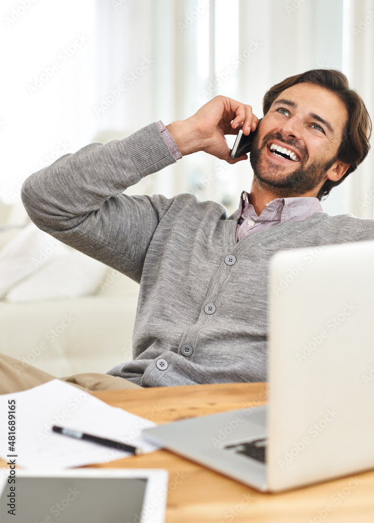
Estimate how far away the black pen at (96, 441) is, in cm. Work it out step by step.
Edge pixels: (51, 428), (140, 452)
Real size across the view ≈ 9.8 cm
Size in pixels = √((140 − 51)² + (452 − 428)²) = 92 px
Focal length ≈ 1260 px
Distance = focal length × real size / size in pixels = 1260 × 9.8 / 92 = 134.2 cm
